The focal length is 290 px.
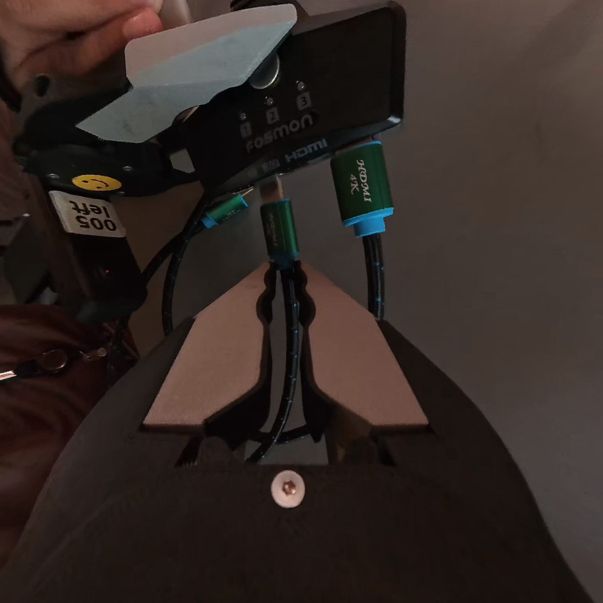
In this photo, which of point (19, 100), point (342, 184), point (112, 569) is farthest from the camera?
point (19, 100)

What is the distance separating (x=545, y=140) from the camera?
5.86 inches

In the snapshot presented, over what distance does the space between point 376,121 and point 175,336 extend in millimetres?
100

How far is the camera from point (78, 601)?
38mm

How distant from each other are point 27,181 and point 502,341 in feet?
0.940

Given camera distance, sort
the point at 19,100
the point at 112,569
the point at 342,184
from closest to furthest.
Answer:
1. the point at 112,569
2. the point at 342,184
3. the point at 19,100

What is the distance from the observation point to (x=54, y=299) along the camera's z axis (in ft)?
1.347

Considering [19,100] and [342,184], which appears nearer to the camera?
[342,184]

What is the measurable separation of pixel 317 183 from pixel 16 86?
0.164 metres

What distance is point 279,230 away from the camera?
5.33 inches

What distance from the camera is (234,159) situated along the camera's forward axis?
0.398 feet

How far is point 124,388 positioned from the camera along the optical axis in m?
0.070

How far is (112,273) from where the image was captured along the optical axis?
170 mm

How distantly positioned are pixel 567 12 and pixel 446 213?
10.7cm

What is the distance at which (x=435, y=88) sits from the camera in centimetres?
16.4

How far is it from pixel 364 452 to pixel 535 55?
0.209m

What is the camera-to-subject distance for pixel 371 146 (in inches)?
4.19

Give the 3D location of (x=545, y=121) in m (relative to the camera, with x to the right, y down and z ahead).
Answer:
(0.122, -0.092, 0.149)

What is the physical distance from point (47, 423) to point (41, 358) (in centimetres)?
7.3

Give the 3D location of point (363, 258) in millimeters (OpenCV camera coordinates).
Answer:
(38, -27, 182)

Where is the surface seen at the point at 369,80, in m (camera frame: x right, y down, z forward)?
(0.023, -0.077, 0.098)

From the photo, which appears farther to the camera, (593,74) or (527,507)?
(593,74)

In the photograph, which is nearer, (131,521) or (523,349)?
(131,521)
